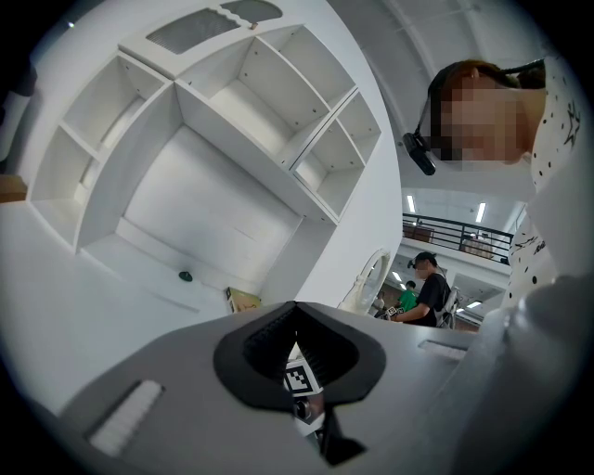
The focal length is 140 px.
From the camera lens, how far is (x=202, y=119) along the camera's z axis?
29.1 cm

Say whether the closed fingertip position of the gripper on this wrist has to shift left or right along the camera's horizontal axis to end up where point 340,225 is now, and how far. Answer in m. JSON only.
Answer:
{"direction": "right", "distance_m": 0.167}

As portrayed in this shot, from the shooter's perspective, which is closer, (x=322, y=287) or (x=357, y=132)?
(x=357, y=132)

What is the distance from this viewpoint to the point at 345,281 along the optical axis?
1.116 m

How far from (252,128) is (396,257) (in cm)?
529.4

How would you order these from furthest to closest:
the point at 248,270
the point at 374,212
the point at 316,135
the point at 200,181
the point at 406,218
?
1. the point at 406,218
2. the point at 374,212
3. the point at 248,270
4. the point at 200,181
5. the point at 316,135

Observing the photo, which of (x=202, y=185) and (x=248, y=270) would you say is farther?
(x=248, y=270)

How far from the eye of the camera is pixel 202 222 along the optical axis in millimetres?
489

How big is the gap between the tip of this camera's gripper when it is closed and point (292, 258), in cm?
52.2

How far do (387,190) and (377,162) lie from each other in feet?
1.121

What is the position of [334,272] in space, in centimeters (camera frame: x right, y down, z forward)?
(28.1, 28.4, 98.8)

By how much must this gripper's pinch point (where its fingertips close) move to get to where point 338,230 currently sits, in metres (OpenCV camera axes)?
(0.160, -0.066, 0.437)

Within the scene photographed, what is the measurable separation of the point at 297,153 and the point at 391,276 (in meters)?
6.220

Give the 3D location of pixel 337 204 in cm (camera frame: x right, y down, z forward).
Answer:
(17.4, -12.4, 57.3)

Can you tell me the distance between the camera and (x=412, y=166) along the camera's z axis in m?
3.593

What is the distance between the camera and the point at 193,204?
457 mm

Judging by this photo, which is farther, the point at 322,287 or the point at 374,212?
the point at 374,212

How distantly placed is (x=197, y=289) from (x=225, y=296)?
0.440ft

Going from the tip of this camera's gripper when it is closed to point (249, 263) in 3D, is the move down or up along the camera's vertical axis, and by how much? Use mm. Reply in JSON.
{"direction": "down", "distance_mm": 84}

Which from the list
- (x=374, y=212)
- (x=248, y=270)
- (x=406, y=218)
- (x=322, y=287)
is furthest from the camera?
(x=406, y=218)

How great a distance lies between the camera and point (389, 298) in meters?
4.750

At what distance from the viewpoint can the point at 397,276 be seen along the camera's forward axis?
4646mm

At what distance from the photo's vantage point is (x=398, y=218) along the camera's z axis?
5.197 feet

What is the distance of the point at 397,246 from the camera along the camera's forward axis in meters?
1.809

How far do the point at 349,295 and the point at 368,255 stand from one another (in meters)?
0.418

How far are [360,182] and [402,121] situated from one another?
4.784 m

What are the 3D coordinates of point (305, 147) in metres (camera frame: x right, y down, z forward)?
(0.029, -0.268, 0.395)
